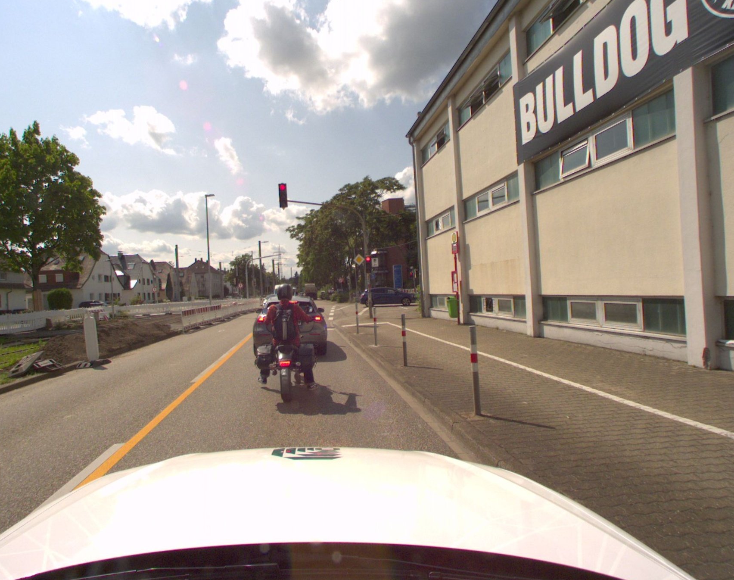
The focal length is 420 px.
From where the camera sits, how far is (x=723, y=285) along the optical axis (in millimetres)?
6645

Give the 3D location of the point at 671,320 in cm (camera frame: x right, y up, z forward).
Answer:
(474, -48, 756)

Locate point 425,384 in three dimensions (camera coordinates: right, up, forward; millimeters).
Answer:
(787, -1366, 6328)

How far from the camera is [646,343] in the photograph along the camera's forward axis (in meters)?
7.96

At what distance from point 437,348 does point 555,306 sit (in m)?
3.05

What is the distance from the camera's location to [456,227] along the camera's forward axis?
607 inches

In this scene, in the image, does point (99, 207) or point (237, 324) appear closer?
point (237, 324)

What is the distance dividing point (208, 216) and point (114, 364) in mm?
20620

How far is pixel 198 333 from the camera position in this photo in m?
17.5

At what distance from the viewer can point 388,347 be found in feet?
34.4

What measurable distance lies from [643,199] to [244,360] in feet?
26.4

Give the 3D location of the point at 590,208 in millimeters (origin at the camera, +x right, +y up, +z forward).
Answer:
(4269, 1580, 9049)

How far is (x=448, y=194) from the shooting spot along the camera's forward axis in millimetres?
16388

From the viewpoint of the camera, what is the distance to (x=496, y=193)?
15.5 m

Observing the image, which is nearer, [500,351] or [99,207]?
[500,351]

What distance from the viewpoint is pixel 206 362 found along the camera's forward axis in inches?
350

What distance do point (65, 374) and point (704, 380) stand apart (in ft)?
36.8

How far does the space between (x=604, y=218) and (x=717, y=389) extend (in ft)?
13.1

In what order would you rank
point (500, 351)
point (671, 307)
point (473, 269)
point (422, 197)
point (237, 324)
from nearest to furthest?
point (671, 307) → point (500, 351) → point (473, 269) → point (422, 197) → point (237, 324)

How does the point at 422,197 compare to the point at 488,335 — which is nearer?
the point at 488,335

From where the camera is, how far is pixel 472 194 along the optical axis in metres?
14.5

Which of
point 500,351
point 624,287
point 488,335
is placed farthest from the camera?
point 488,335

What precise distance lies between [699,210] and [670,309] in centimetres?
165
